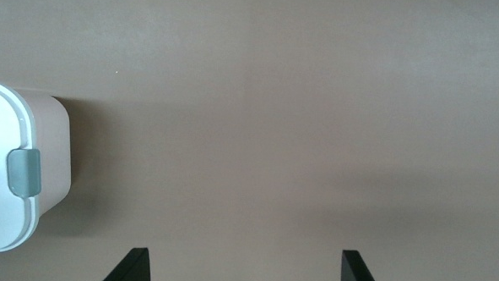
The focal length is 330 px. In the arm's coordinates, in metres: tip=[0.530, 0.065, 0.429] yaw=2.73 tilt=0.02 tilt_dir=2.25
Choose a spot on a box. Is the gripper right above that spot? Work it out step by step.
Box: at (20, 181)
Where the gripper would land: (257, 142)
Gap right in the image ≈ -0.314 m
Gap up in the image ≈ -0.027 m
Image right, in the arm's axes = (cos(yaw), sin(yaw)) = (cos(2.73), sin(2.73)) = (-0.916, 0.400)
Image up, in the arm's axes = (-sin(yaw), cos(yaw)) = (-0.400, -0.916)
Move = gap right · image right + gap up · image up = -0.314 · (-0.916, 0.400) + (-0.027) · (-0.400, -0.916) = (0.298, -0.101) m
Target = tip + move = (0.530, 0.065) + (0.298, -0.101) = (0.828, -0.036) m
Length of the move = √(0.298² + (-0.101)²) = 0.315 m
Lined up (within 0.02 m)? 0.315 ≥ 0.02, so no
